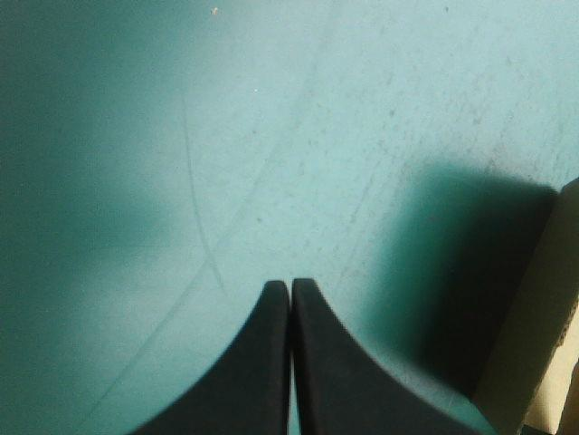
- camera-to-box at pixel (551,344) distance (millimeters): 273
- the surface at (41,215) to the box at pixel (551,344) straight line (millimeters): 294
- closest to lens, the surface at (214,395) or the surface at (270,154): surface at (214,395)
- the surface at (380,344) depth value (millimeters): 297
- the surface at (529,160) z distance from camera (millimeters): 343
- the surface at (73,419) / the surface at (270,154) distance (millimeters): 170
